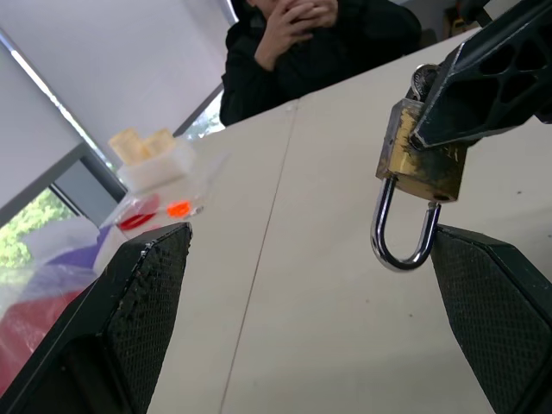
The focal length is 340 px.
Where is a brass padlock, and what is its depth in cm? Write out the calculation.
Pixel: (428, 174)
Edges: (385, 141), (464, 161)
Span in the image = √((464 − 385)² + (161 − 141)²) = 81 px
Physical span ≈ 2.2 cm
Distance = focal length × physical span / span in the image = 340 × 2.2 / 81 = 9.2 cm
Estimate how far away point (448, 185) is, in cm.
9.4
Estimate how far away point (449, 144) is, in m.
0.092
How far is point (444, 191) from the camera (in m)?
0.094
